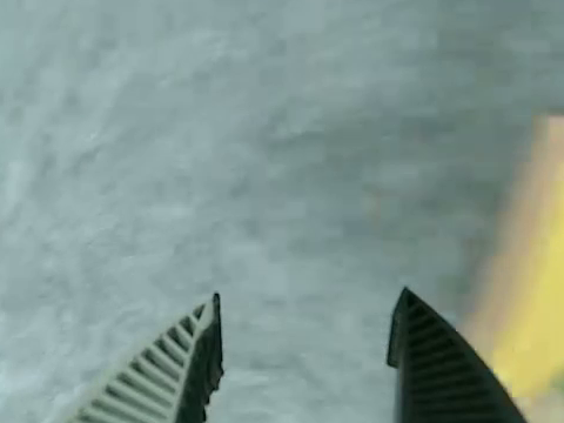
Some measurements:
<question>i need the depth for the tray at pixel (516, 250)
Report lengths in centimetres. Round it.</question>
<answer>17 centimetres</answer>
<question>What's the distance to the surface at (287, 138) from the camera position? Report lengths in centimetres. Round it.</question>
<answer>17 centimetres</answer>
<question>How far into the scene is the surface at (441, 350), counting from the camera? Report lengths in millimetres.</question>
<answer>103 millimetres</answer>
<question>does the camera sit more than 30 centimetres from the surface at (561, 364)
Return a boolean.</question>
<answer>false</answer>
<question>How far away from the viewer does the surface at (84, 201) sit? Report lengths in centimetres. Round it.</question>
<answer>17 centimetres</answer>
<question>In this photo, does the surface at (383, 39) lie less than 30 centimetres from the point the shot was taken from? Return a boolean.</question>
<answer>true</answer>
